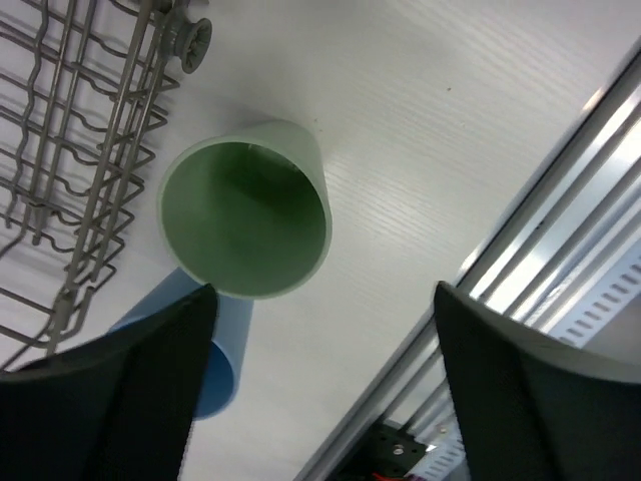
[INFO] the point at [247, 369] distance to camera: 40.4 centimeters
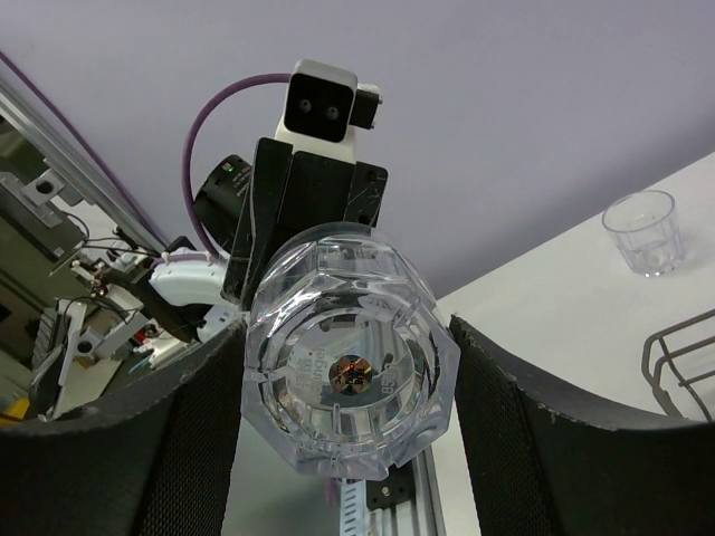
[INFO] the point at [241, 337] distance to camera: 13.1 centimeters
